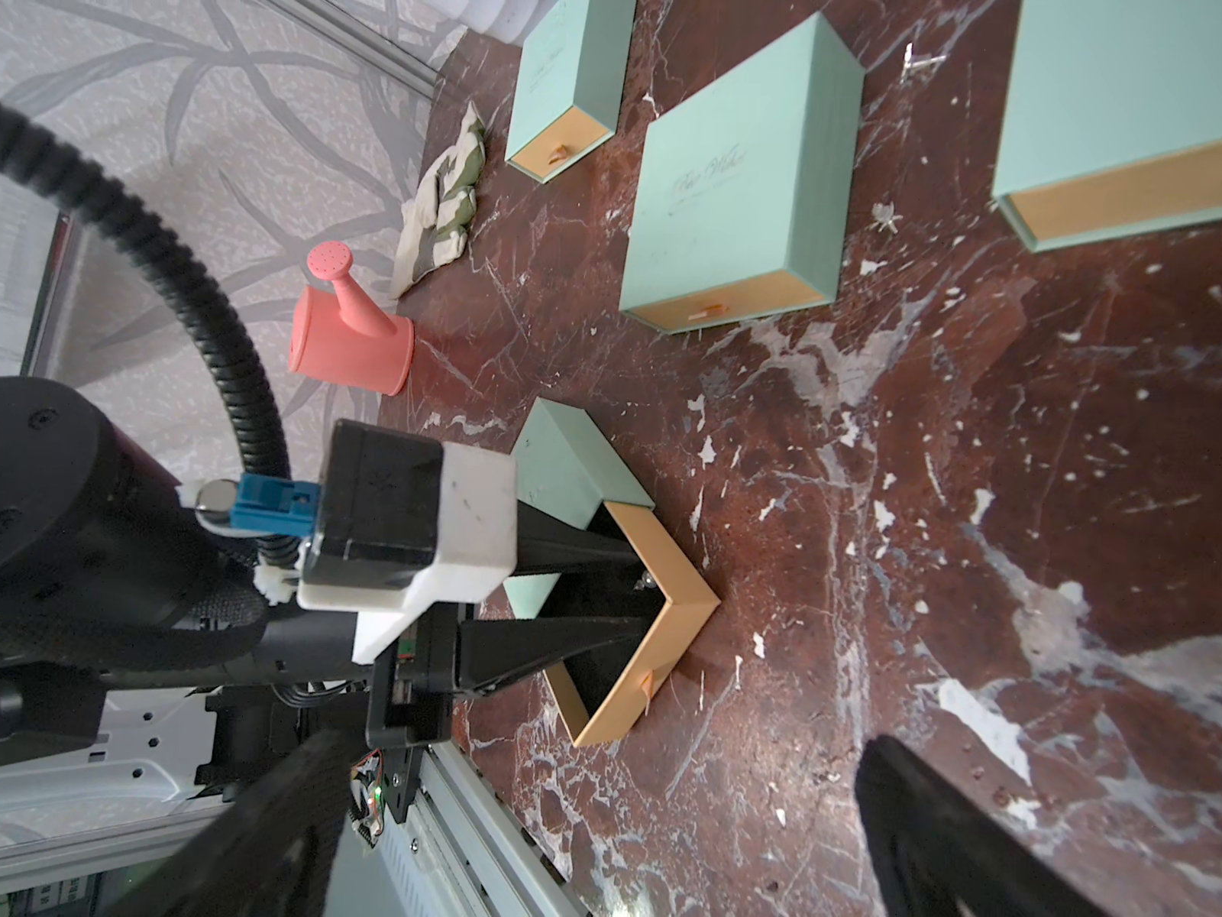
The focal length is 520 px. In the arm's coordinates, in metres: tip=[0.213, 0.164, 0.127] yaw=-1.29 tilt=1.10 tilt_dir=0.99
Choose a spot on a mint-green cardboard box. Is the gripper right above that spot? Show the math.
Mint-green cardboard box: at (732, 178)
Spot straight below the gripper: (895, 699)
Gap right in the picture ≈ -0.019 m
Gap up in the picture ≈ 0.181 m
Picture right, in the arm's axes = (cos(yaw), sin(yaw)) = (cos(-1.29), sin(-1.29)) = (0.277, -0.961)
Picture up, in the arm's axes = (-sin(yaw), cos(yaw)) = (0.961, 0.277)
Move = gap right * picture right + gap up * picture up = -0.019 * (0.277, -0.961) + 0.181 * (0.961, 0.277) = (0.169, 0.068) m
New position = tip + move = (0.213, 0.164) + (0.169, 0.068) = (0.382, 0.232) m
Distance to move = sqrt(0.169^2 + 0.068^2) = 0.182 m
Lined up (within 0.02 m)? 0.182 >= 0.02, so no
